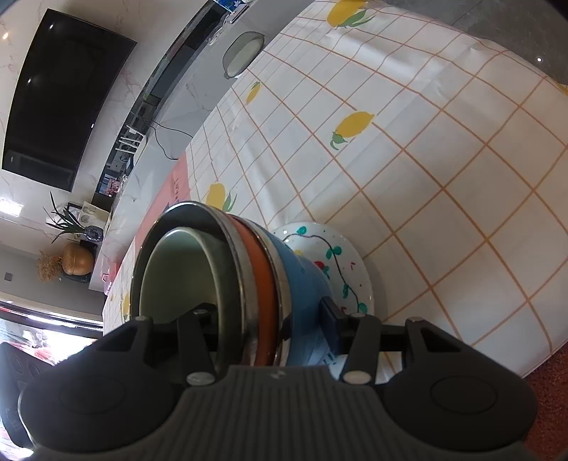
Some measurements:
What's the z-distance of the spot at pixel [145, 186] from the camera, in mm? Number only. Answer: 1606
Estimate how far from the lens the spot at pixel [83, 343] is. I need it in mm. Number only. Answer: 2165
What is the depth value of the spot at pixel [227, 126], in mm? Number only. Answer: 405
From the camera, how far is the spot at pixel [448, 309], in mm? Number only. Answer: 136
